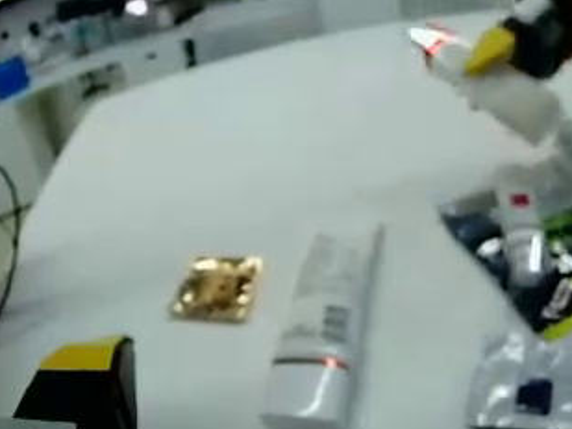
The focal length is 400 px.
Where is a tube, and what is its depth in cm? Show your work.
Position in the image: (323, 318)
Opposite edges: (285, 324), (366, 338)
Size in pixels = √((366 − 285)² + (338 − 324)²) = 82 px
Real size ≈ 4.5 cm
Distance = focal length × real size ÷ size in pixels = 400 × 4.5 ÷ 82 = 22.0 cm
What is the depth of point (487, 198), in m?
0.33
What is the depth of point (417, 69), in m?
0.71
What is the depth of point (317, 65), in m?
0.84
